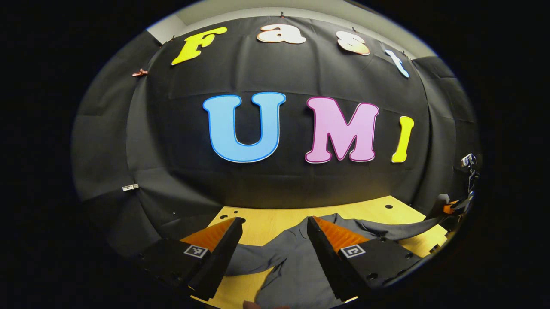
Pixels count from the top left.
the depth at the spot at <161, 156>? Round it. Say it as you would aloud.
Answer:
fifty-four centimetres
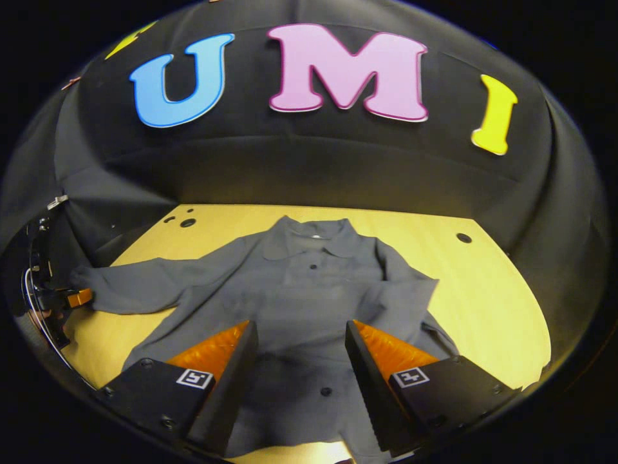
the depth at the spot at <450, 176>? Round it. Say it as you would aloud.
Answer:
forty-seven centimetres
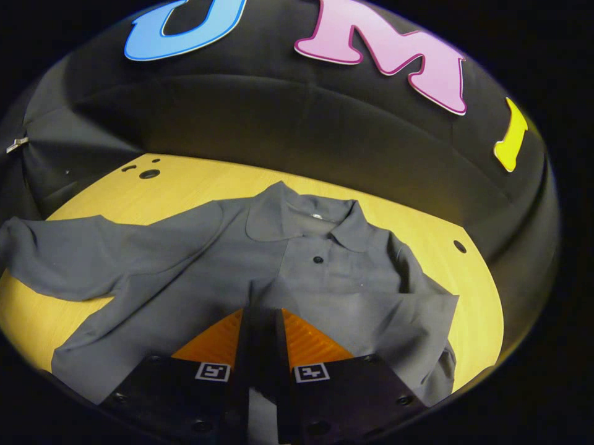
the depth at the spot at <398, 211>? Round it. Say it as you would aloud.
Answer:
forty-seven centimetres
